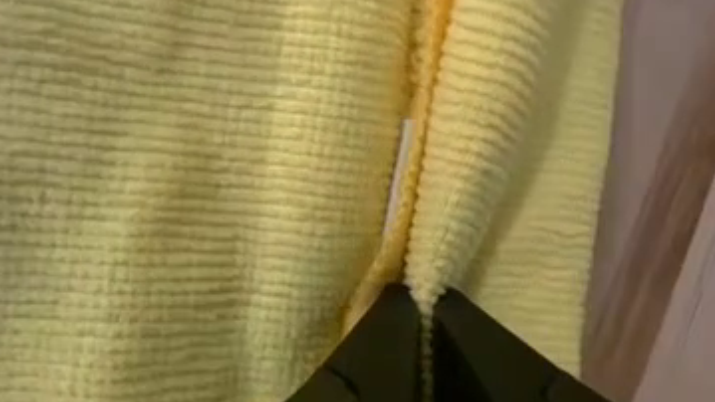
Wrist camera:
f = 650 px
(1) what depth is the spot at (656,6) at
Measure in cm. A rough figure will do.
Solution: 12 centimetres
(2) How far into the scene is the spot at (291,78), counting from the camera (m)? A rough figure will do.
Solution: 0.10 metres
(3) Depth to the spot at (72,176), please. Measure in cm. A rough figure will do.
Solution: 9 centimetres
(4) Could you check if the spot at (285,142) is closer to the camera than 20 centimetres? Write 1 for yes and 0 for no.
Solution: 1
